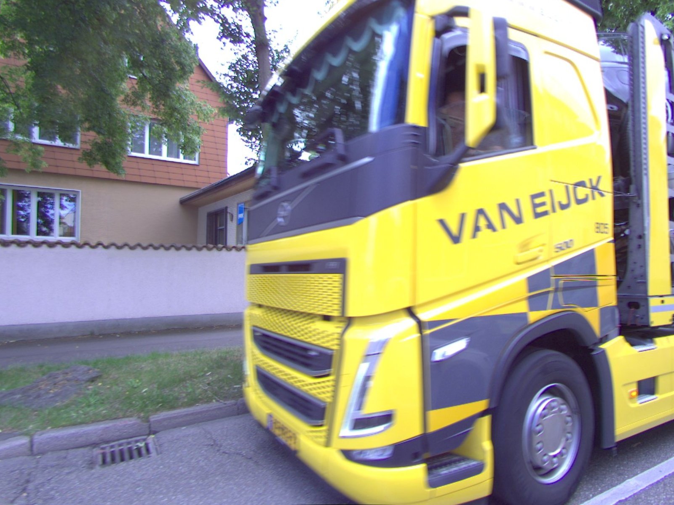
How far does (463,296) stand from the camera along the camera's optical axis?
93.4 inches

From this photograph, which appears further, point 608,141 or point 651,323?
point 651,323

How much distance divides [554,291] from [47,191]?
70.8 ft

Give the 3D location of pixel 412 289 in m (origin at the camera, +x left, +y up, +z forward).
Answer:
(-0.45, -0.21, 2.47)

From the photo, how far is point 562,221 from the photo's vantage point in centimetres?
277

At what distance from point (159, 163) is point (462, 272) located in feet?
56.8

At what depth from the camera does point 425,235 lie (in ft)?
8.08

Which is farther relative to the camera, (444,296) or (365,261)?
(365,261)

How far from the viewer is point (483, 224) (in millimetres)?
2428

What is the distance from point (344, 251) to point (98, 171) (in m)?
16.2

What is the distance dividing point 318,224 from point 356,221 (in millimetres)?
624

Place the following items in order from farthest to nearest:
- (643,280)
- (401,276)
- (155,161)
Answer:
(155,161) → (643,280) → (401,276)

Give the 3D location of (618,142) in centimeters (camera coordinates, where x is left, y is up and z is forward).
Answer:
(-222, 84, 323)

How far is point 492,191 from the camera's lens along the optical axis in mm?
2490

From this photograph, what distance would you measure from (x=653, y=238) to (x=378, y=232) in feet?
8.44

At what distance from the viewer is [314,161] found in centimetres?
435

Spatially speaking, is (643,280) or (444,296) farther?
(643,280)

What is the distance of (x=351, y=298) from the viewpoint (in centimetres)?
299

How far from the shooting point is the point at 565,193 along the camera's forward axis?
280cm

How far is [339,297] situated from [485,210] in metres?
1.27

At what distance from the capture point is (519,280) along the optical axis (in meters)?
2.55

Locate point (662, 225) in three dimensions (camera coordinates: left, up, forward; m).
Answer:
(-2.76, 0.22, 3.45)

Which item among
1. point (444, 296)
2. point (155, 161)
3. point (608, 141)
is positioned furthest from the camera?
point (155, 161)
